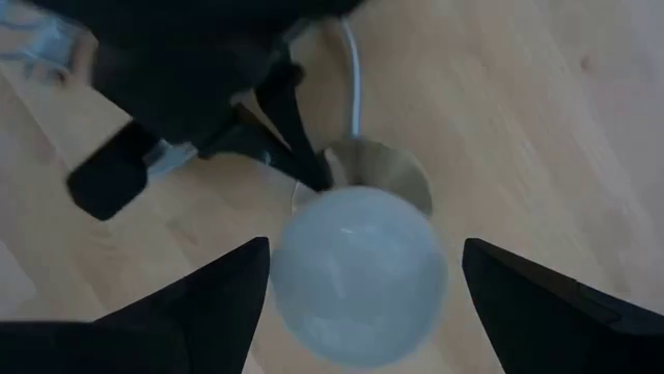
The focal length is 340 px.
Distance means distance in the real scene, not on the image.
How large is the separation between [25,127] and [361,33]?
262mm

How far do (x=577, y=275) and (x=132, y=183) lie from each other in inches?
11.43

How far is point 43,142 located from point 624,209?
0.426 metres

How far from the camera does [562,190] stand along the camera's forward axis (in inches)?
9.13

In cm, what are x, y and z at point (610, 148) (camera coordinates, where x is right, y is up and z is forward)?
(18.7, 2.8, 22.5)

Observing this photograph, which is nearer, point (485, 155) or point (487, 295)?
point (487, 295)

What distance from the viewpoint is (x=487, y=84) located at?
0.225m

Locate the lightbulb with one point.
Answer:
[358,272]

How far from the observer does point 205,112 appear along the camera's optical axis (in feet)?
0.397

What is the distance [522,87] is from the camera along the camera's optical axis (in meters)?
0.224

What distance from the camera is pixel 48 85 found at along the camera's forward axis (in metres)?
0.248

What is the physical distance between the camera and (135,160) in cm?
16.3

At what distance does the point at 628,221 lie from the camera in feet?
0.760

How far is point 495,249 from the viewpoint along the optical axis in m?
0.093

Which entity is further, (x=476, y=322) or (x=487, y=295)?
(x=476, y=322)

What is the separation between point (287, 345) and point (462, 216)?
0.545 ft

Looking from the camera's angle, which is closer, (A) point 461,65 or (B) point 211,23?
(B) point 211,23

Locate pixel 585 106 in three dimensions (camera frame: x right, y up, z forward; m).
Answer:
(0.169, 0.055, 0.223)
